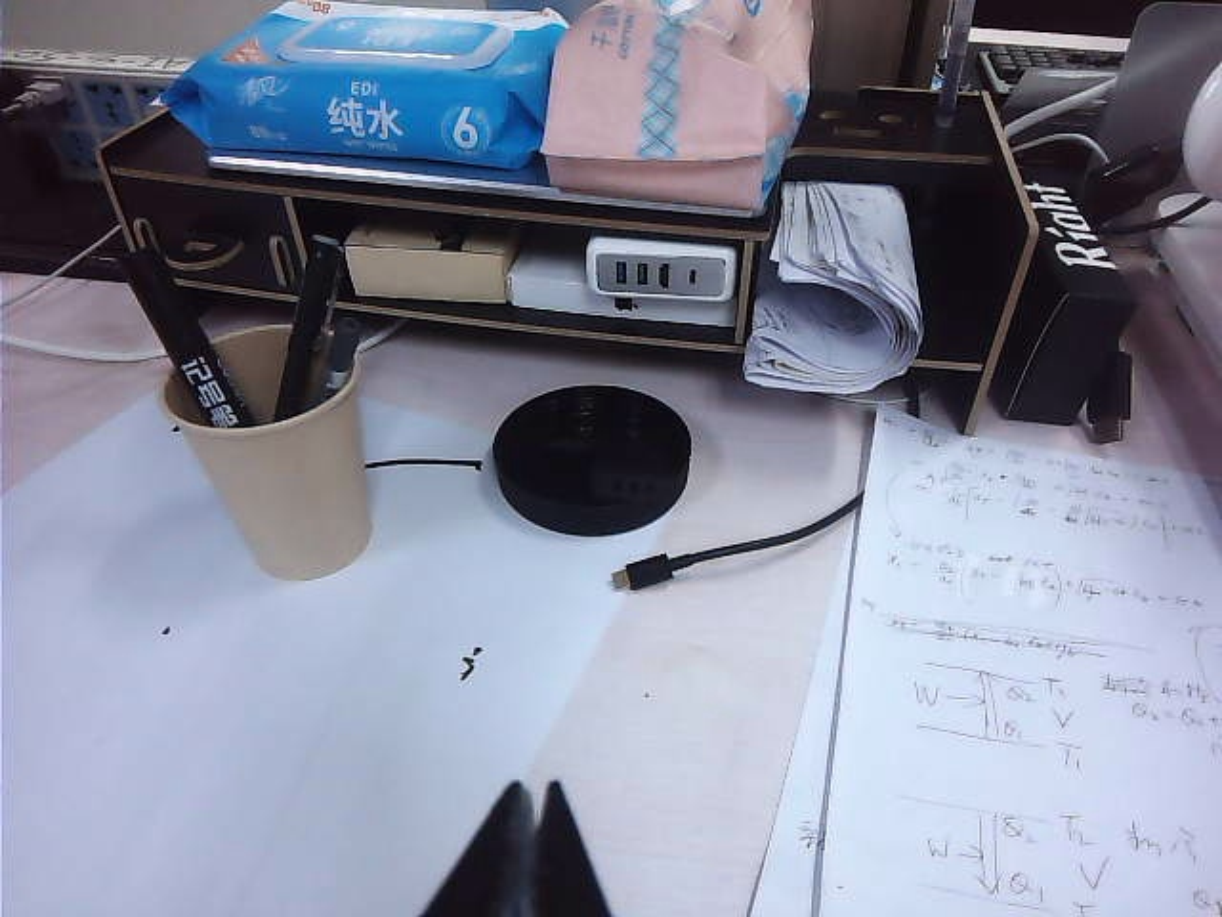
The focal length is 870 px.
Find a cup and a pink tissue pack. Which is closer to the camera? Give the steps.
Cup: at (287, 478), depth ≈ 34.7 cm
Pink tissue pack: at (676, 104), depth ≈ 40.0 cm
Comparison: 34.7 < 40.0
Answer: cup
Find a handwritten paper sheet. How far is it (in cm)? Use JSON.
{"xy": [1028, 753], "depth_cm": 32.4}
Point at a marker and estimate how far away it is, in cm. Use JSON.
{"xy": [188, 348], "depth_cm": 34.4}
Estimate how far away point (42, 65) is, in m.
0.667
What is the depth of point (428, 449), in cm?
46.1
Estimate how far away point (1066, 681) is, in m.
0.349
